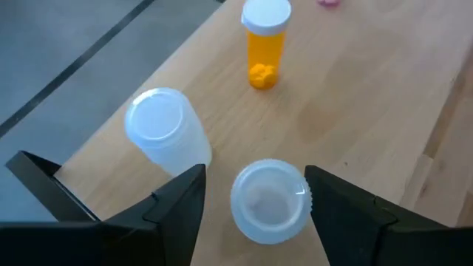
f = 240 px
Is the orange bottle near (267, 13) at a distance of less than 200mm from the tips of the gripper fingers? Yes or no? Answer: Yes
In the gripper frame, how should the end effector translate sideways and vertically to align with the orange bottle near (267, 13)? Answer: Right by 5mm; up by 73mm
